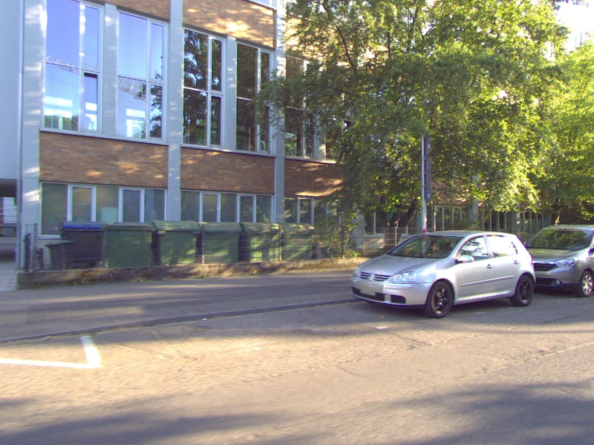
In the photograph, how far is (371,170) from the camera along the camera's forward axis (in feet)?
42.6

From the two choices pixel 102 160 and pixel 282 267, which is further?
pixel 102 160

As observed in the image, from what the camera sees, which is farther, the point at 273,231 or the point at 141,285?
the point at 273,231

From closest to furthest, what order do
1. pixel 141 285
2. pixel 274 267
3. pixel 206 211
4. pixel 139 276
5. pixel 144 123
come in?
pixel 141 285, pixel 139 276, pixel 274 267, pixel 144 123, pixel 206 211

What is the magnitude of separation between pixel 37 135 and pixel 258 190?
8116mm

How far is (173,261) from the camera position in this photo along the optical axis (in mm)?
10784

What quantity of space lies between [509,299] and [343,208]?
8151 millimetres

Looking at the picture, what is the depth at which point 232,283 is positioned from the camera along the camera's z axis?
972 centimetres

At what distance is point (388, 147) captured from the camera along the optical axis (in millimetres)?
12299

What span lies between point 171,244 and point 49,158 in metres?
5.39

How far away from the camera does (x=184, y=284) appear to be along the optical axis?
9.31 meters

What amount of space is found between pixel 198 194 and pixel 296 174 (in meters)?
4.61

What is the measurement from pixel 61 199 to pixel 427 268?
455 inches

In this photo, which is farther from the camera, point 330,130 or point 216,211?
point 216,211

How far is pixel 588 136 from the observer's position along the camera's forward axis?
67.0ft

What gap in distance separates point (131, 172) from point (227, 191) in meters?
3.82

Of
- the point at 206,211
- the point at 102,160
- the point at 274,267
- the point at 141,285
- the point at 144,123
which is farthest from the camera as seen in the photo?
the point at 206,211

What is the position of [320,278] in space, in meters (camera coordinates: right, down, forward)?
(0.61, 1.45, 10.87)

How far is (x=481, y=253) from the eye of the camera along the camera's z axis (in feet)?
26.4

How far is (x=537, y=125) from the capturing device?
13.0 m

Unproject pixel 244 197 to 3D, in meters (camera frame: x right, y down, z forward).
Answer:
(-2.17, -0.99, 16.42)

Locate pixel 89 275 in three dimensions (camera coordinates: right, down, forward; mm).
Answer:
(-4998, 1230, 9361)

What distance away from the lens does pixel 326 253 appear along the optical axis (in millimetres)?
13654
